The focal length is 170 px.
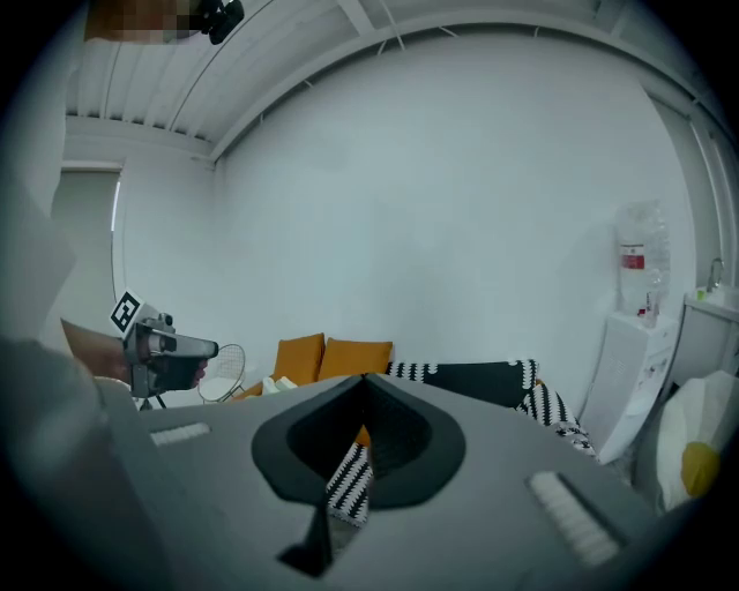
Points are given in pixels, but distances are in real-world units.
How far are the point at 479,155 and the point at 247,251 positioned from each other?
1713mm

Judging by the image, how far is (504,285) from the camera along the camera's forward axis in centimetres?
66.1

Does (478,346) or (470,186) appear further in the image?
(478,346)

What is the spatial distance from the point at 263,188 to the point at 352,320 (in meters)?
1.237

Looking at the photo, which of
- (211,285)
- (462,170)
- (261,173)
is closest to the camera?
(462,170)

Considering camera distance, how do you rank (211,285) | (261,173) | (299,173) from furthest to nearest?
(211,285) > (261,173) > (299,173)

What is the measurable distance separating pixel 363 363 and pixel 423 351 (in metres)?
0.318

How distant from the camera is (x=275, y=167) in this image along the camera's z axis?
1.089m

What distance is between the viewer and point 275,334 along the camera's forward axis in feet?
4.216

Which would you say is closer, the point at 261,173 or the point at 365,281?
the point at 365,281

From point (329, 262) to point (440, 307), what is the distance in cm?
65.7

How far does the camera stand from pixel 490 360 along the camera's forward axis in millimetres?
714

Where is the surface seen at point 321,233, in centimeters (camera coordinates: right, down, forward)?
(-26.8, -34.0, 100.3)

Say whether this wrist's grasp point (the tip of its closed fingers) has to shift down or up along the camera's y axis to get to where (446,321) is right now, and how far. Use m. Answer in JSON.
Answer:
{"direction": "down", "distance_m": 0.097}

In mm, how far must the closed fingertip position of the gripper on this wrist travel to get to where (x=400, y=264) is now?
783

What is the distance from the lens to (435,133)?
66.1cm

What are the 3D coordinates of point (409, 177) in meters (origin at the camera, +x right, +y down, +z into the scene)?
(0.212, -0.558, 0.760)

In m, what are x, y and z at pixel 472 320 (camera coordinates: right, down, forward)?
(0.498, 0.141, 0.738)

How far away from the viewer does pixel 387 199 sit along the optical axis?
0.823 metres

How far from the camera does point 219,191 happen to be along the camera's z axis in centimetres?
138.9

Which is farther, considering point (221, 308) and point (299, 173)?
point (221, 308)

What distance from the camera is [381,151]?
78.7cm

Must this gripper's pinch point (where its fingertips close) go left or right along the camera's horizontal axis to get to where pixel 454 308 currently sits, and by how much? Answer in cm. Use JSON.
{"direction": "right", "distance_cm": 42.2}

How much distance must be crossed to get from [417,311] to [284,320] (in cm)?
94.8

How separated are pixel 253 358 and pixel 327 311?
110.2 centimetres

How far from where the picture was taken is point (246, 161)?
1224 mm

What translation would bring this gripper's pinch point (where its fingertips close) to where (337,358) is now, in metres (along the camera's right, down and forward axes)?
(-0.154, 0.331, 0.833)
